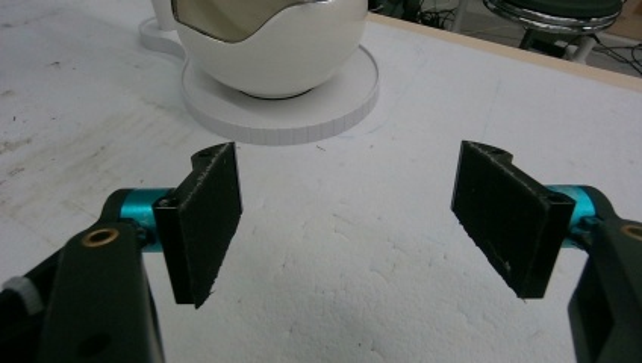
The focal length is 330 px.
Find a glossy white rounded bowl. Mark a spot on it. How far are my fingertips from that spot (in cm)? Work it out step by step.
Where the fingertips would meet: at (346, 200), depth ≈ 11.2 cm
Glossy white rounded bowl: at (274, 64), depth ≈ 20.2 cm
Forward = object depth - fingertip depth = 20.2 - 11.2 = 9.0 cm
Right of the fingertips ≈ -3.7 cm
Down from the fingertips ≈ -7.8 cm
Straight-line distance = √(forward² + right² + down²) = √(9.0² + (-3.7)² + (-7.8)²) = 12.5 cm
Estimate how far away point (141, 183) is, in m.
0.208
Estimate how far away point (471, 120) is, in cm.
26.2
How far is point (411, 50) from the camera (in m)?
0.338
